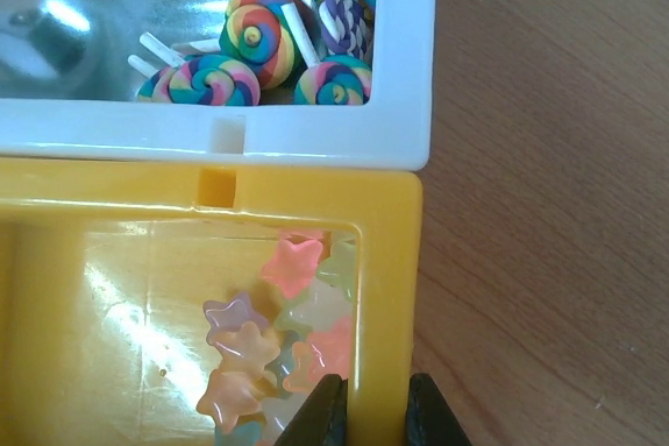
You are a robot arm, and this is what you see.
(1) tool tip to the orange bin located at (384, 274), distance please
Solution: Approximately 3.2 centimeters.
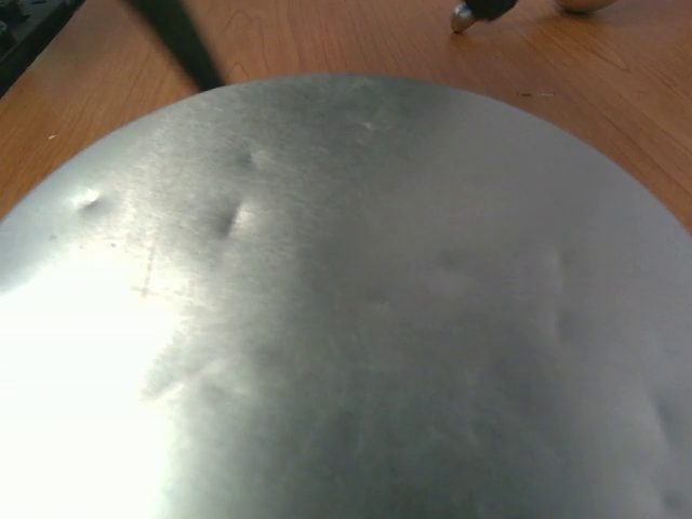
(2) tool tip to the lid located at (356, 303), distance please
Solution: Approximately 6.0 centimeters.
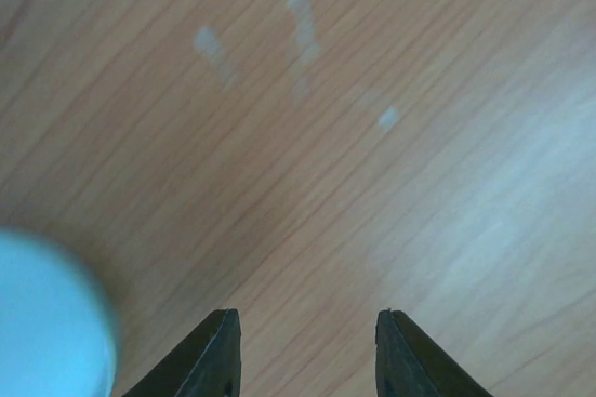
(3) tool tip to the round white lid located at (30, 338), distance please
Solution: Approximately 10.8 centimeters.
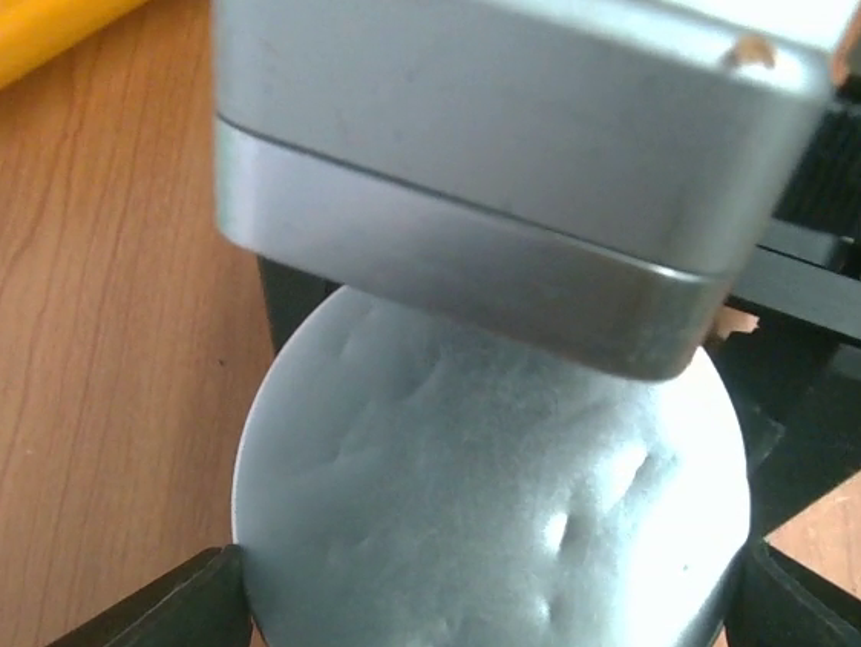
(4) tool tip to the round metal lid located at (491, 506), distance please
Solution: Approximately 1.5 centimeters.
